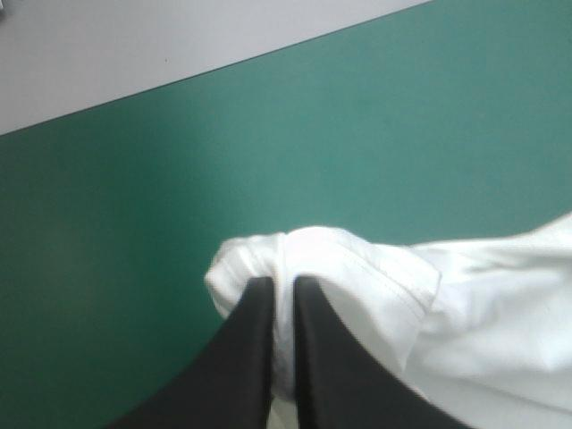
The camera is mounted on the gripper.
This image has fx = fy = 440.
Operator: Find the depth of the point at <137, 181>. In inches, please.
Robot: 20 in
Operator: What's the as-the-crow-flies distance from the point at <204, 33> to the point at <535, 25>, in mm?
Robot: 1291 mm
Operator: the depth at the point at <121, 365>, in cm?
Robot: 41 cm
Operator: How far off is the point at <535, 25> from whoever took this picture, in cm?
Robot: 59 cm
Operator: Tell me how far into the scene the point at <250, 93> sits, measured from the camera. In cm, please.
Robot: 56 cm
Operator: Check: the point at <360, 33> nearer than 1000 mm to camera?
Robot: yes
